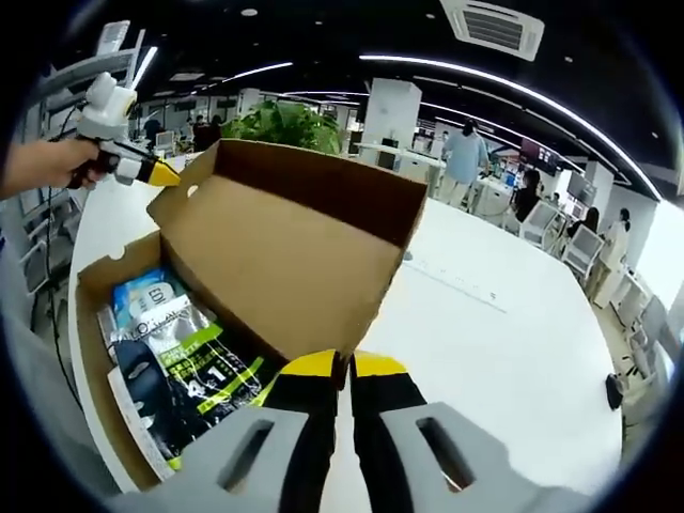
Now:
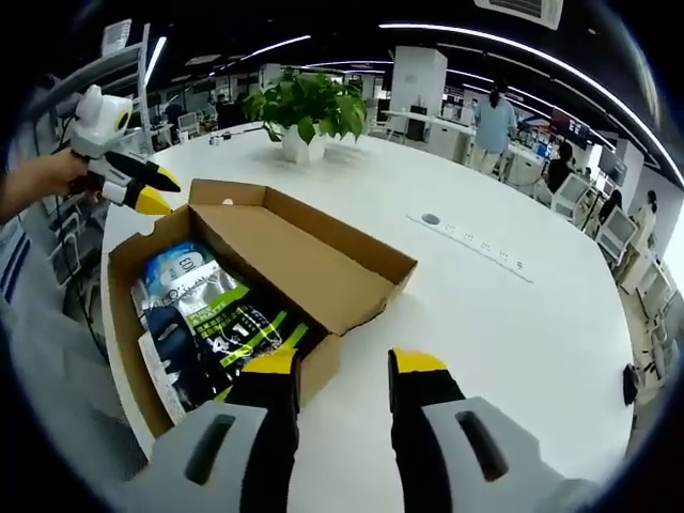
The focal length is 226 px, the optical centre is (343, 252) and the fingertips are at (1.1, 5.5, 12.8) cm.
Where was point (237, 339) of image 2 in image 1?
[214, 384]
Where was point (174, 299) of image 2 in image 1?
[144, 334]
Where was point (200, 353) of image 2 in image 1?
[175, 397]
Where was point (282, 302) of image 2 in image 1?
[258, 347]
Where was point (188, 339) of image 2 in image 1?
[161, 380]
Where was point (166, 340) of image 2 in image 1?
[137, 379]
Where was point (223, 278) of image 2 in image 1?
[195, 315]
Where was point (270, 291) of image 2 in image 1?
[245, 333]
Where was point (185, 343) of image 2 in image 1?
[158, 385]
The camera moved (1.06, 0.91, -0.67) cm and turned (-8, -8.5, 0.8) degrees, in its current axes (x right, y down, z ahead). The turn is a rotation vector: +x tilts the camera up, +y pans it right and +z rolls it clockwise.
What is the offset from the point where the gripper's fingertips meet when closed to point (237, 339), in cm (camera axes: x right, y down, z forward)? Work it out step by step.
Same point in image 1: (214, 384)
Lens distortion: too large to triangulate
Depth: about 15.5 cm
Right of the camera: about -8.4 cm
Down from the camera: about 6.9 cm
Offset = (right, down, depth) - fingertips = (-8.4, 6.9, 15.5) - (1.1, 5.5, 12.8) = (-9.5, 1.4, 2.7) cm
Is that point where the fingertips would close? no
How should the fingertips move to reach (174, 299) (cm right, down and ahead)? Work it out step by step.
Same point in image 1: (144, 334)
Lens distortion: too large to triangulate
Depth: about 18.1 cm
Right of the camera: about -17.4 cm
Down from the camera: about 4.9 cm
Offset = (right, down, depth) - fingertips = (-17.4, 4.9, 18.1) - (1.1, 5.5, 12.8) = (-18.5, -0.6, 5.3) cm
Is that point where the fingertips would close? no
